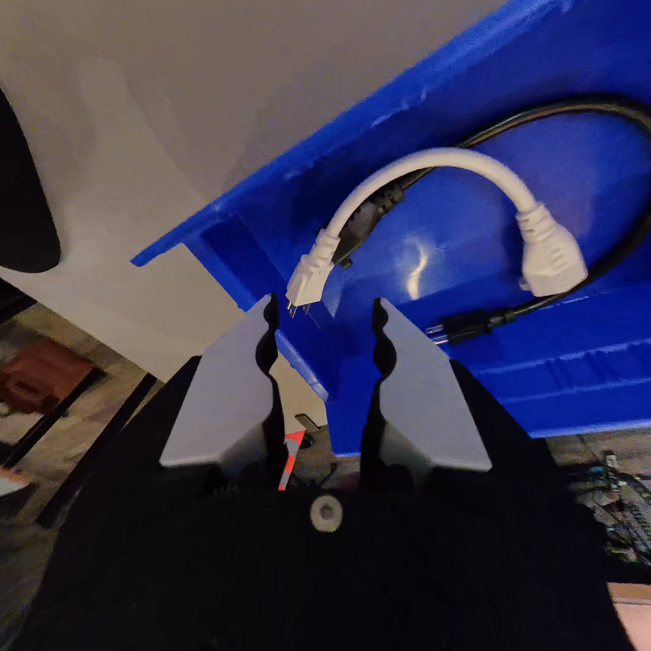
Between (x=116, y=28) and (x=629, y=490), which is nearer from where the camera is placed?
(x=116, y=28)

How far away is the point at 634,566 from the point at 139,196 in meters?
1.48

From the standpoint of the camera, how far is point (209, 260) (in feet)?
0.61

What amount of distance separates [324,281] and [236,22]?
14.5cm

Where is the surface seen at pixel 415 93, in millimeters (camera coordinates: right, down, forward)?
(27, -70, 82)

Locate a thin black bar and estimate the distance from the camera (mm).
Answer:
(62, 408), 1796 mm

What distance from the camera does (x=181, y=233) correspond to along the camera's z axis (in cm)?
11.6

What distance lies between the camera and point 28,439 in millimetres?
1717

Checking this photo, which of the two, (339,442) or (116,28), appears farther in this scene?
(339,442)

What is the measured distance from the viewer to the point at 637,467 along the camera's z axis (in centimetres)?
176.9

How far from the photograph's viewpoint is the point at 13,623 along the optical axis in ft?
9.04

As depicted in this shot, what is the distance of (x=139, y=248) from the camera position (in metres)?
0.24

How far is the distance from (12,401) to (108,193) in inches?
90.94

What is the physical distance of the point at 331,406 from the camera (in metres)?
0.27

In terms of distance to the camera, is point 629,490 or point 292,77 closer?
point 292,77

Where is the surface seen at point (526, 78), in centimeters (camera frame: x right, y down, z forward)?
(10.4, -12.8, 14.1)

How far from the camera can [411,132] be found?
0.534 ft

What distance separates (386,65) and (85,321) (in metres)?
0.38
